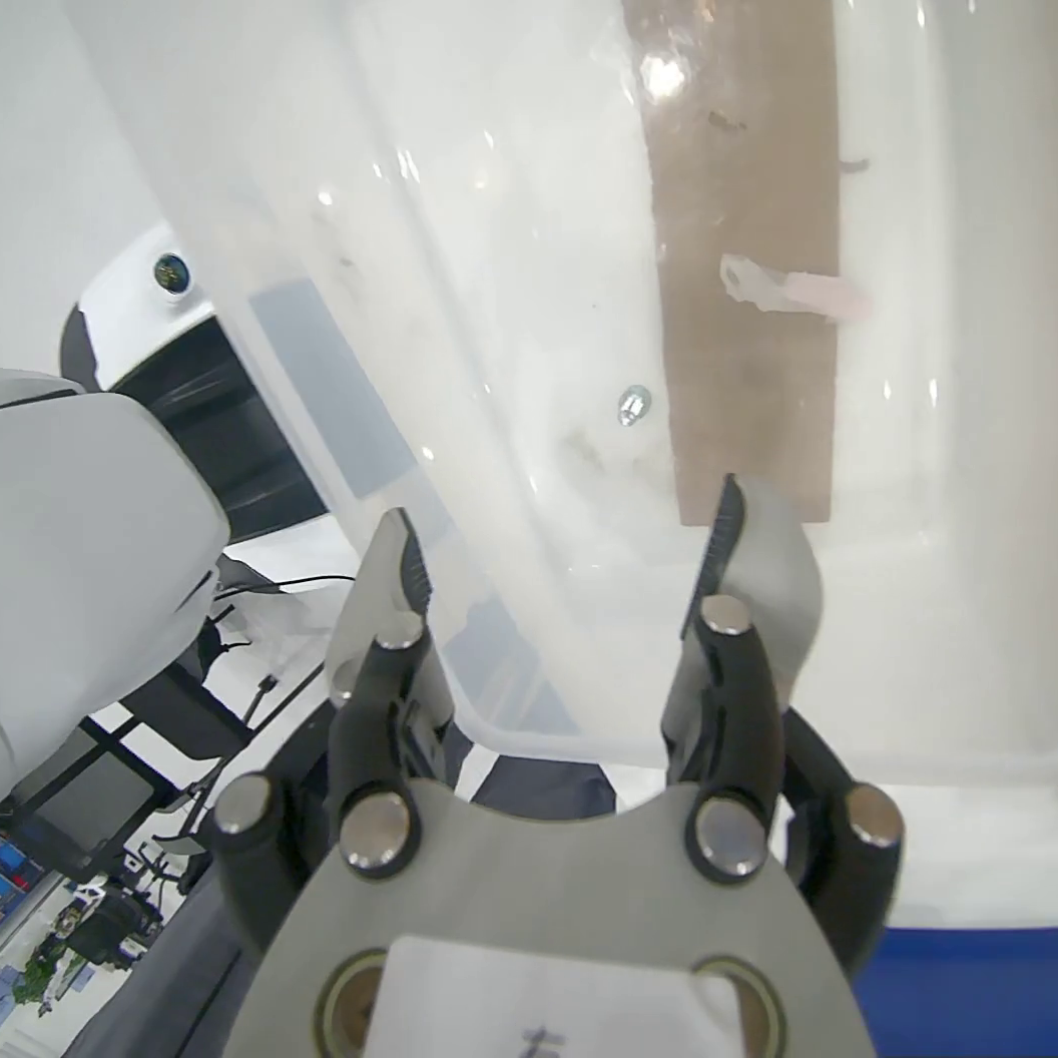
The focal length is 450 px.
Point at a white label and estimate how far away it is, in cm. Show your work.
Pixel: (445, 1001)
Opposite edges: (378, 997), (734, 997)
Apparent size = 734 - 378 = 356 px
Real size: about 3.6 cm
Depth = focal length * real size / apparent size = 450 * 3.6 / 356 = 4.6 cm
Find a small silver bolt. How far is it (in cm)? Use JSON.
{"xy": [378, 825], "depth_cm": 5.6}
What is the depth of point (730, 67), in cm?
13.4
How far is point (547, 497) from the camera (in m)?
0.222
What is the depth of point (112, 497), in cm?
29.3
